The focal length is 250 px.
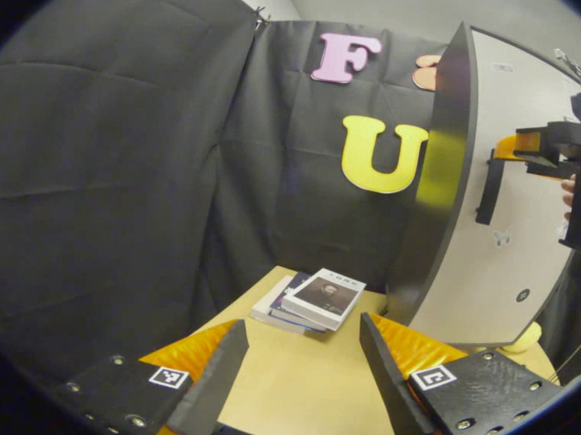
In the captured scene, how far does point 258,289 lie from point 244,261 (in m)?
0.230

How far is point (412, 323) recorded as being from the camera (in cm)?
43.8

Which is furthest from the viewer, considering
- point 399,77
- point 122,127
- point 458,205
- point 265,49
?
point 265,49

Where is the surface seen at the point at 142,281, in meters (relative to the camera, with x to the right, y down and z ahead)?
(-0.569, 0.287, 0.778)

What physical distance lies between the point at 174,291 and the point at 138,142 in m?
0.687

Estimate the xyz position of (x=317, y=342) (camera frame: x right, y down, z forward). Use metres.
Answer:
(0.071, 0.413, 0.615)

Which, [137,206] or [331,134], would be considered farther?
[331,134]

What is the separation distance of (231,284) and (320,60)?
128.5 centimetres

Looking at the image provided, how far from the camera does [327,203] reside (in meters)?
0.962

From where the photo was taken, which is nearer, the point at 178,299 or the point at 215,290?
the point at 178,299

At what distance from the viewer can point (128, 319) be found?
2.377 feet

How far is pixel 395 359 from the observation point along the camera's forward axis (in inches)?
3.57

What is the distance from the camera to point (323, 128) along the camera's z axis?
36.99 inches

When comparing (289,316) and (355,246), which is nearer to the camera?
(289,316)

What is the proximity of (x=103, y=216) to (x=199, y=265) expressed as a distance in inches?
21.52

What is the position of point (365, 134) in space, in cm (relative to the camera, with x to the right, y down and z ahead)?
(30.2, -37.6, 89.1)

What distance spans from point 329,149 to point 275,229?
44.5 cm

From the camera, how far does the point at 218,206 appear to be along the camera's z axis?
1.034 meters

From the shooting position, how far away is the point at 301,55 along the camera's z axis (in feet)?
2.972

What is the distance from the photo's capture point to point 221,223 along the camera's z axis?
1.046 m

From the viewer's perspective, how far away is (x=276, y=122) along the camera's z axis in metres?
0.970

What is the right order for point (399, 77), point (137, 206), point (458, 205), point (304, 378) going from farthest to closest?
point (399, 77) → point (137, 206) → point (304, 378) → point (458, 205)

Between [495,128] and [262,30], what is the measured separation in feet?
4.105
